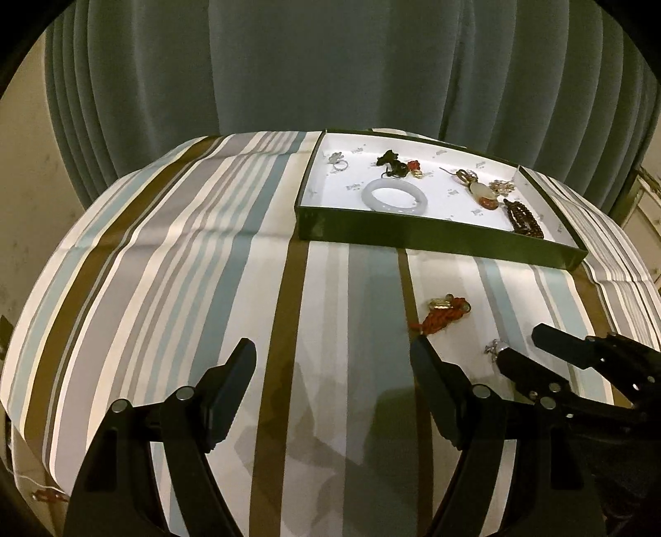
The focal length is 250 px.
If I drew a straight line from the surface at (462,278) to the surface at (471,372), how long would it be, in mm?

82

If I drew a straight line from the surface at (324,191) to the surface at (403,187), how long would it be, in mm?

91

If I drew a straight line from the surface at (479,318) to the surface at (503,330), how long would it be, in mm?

24

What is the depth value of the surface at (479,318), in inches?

6.6

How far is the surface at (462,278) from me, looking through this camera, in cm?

19.3

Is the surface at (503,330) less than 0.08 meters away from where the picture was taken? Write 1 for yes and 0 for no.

0

